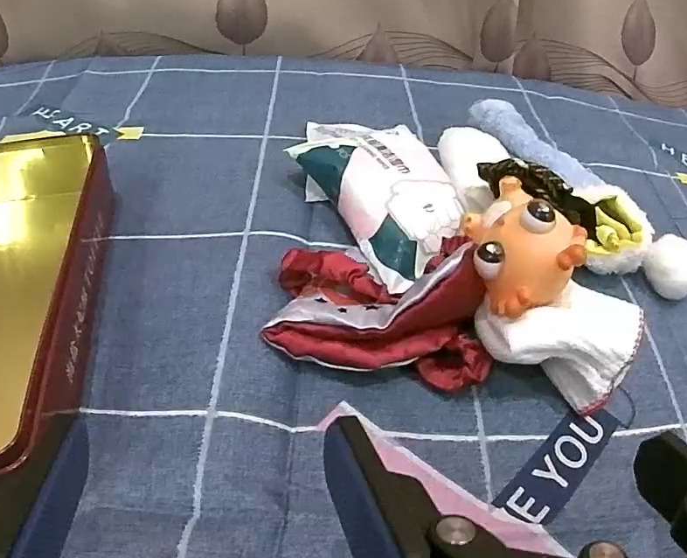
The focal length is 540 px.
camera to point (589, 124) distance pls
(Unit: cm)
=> 48.0 cm
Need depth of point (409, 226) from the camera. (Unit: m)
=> 0.295 m
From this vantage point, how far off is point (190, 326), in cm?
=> 26.1 cm
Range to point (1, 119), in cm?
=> 41.5 cm
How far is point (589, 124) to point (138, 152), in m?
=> 0.420 m
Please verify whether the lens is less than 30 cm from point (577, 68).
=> no
